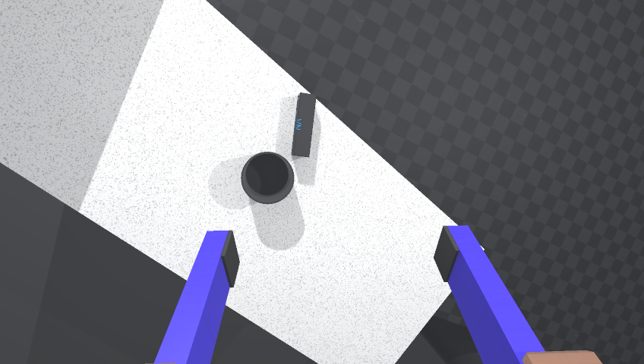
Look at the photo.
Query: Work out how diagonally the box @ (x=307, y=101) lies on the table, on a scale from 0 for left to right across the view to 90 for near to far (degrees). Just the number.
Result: 83
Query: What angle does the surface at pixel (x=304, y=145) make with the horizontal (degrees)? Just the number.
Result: 0
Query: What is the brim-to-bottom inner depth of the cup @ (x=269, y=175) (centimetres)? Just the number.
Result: 4.0
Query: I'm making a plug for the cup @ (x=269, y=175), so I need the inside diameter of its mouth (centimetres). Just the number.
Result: 5.1
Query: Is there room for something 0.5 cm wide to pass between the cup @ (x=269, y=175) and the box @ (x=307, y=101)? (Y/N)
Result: Y
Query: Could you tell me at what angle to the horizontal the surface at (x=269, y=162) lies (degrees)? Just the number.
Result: 0
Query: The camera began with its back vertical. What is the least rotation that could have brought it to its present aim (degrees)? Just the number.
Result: 77
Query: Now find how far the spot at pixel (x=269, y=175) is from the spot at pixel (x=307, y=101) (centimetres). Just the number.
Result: 9.5
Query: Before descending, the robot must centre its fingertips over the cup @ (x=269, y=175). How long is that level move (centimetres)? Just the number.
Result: 2.9
